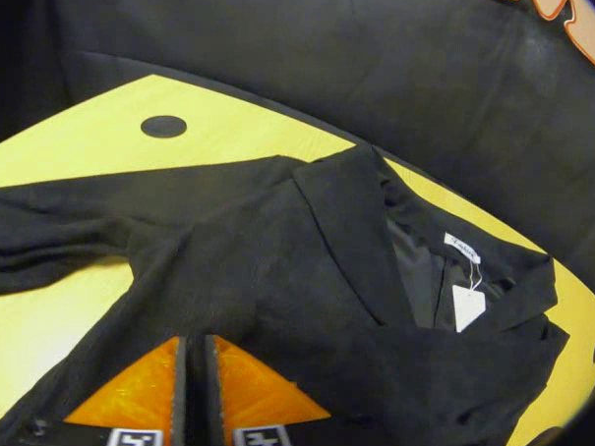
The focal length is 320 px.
Query: How far from the camera would you say the spot at pixel (284,186) is?
(a) 17 cm
(b) 49 cm
(c) 29 cm
Result: (c)
Query: Tell me which of the spot at pixel (208,137) and the spot at pixel (99,193) is more distant from the lens.
(a) the spot at pixel (208,137)
(b) the spot at pixel (99,193)
Result: (a)
Query: Estimate how far from the lens the spot at pixel (269,426) is.
(a) 7 cm
(b) 10 cm
(c) 14 cm
Result: (a)
Query: Would you say the spot at pixel (18,140) or the spot at pixel (229,421) is farther from the camera?
(a) the spot at pixel (18,140)
(b) the spot at pixel (229,421)
Result: (a)
Query: How far from the camera would you say the spot at pixel (250,235) is?
(a) 17 cm
(b) 34 cm
(c) 24 cm
Result: (c)
Query: I'd like to know the distance between the spot at pixel (99,193) and the spot at pixel (208,137).
(a) 16 cm
(b) 26 cm
(c) 10 cm
Result: (a)
Query: What distance is there between the spot at pixel (229,421) and the spot at pixel (284,186)?
(a) 12 cm
(b) 93 cm
(c) 24 cm
(d) 47 cm
Result: (c)
